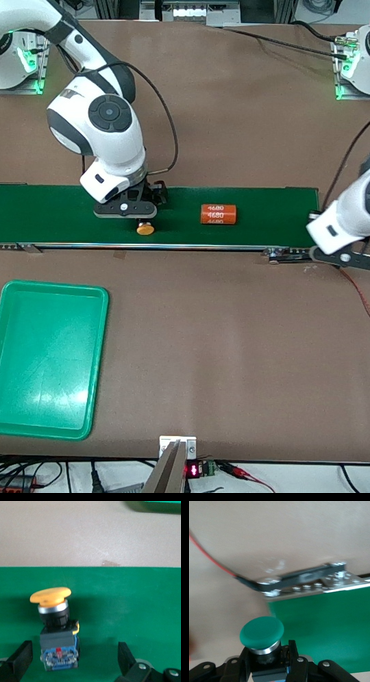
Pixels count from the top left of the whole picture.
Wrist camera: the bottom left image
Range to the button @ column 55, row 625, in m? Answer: roughly 0.132 m
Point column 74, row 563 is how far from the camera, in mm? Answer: roughly 224 mm
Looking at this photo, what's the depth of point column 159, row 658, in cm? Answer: roughly 16.5 cm
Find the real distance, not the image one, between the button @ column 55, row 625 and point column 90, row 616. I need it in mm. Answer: roughly 42 mm
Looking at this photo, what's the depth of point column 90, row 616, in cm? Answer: roughly 15.9 cm
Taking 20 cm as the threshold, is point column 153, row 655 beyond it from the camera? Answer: nope
